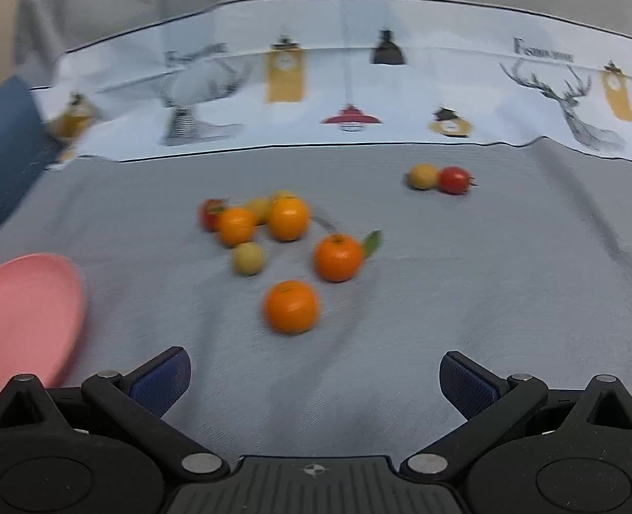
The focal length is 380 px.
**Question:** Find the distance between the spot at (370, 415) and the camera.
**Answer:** 8.6 inches

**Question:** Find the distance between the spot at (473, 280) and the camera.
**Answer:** 11.5 inches

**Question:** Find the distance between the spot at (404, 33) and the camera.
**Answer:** 21.3 inches

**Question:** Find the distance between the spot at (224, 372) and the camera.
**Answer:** 9.7 inches

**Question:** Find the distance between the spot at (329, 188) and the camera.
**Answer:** 15.7 inches

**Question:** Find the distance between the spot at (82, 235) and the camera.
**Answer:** 14.6 inches

